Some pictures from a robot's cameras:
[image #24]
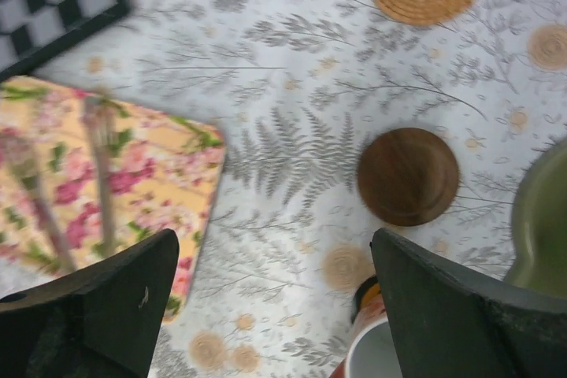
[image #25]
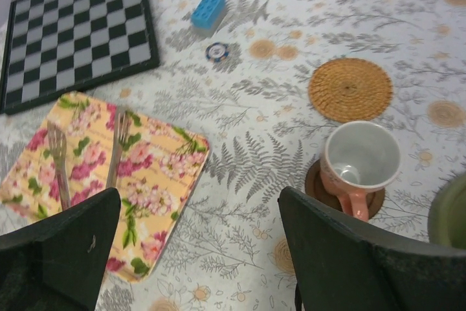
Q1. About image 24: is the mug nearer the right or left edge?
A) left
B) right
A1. B

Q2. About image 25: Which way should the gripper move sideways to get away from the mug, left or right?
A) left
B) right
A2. A

